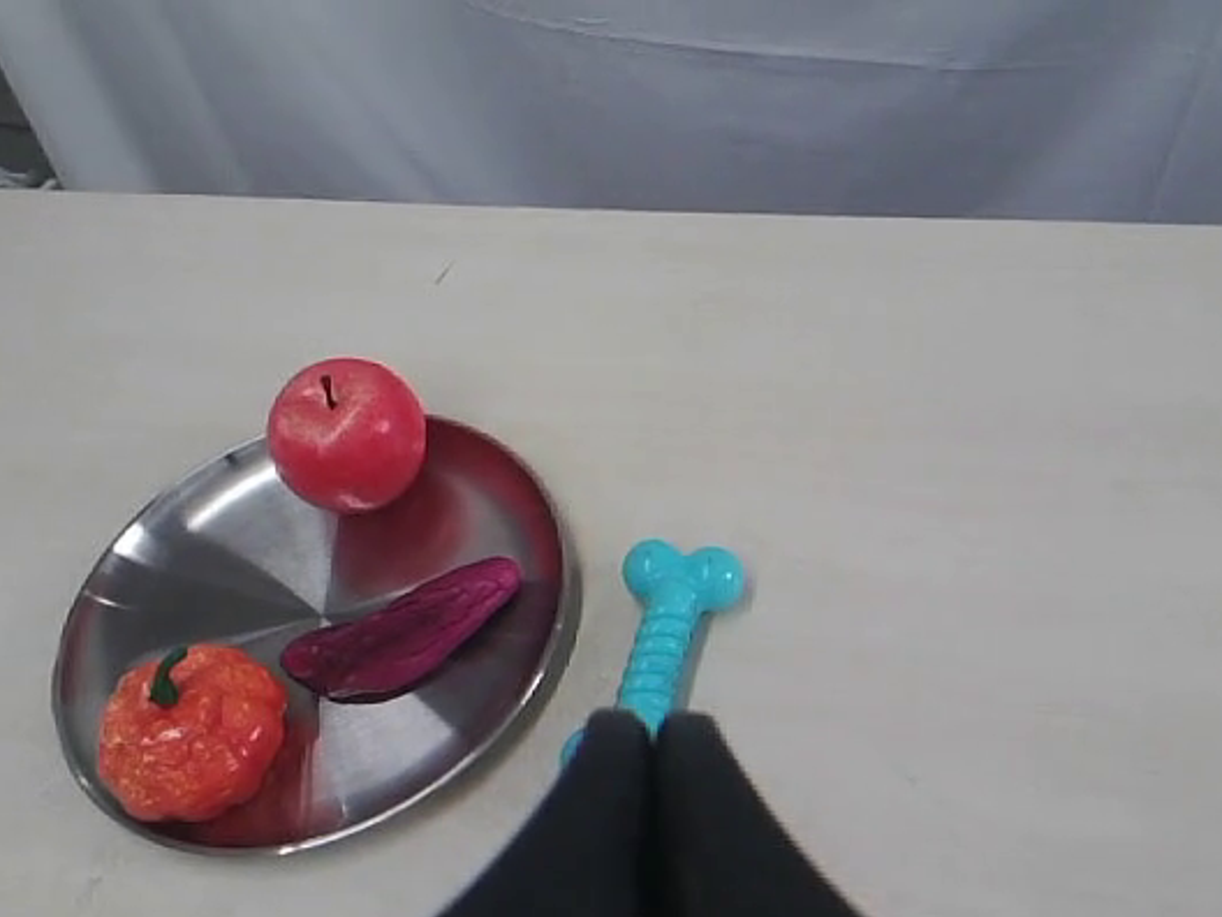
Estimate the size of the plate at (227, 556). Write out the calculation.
Actual size ≈ 25.7 cm
Edge pixels: (81, 786), (538, 482)
Size in the image = √((538 - 81)² + (786 - 482)²) = 549 px
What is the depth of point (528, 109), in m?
1.160
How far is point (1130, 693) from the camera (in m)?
0.502
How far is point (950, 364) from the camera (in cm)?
63.9
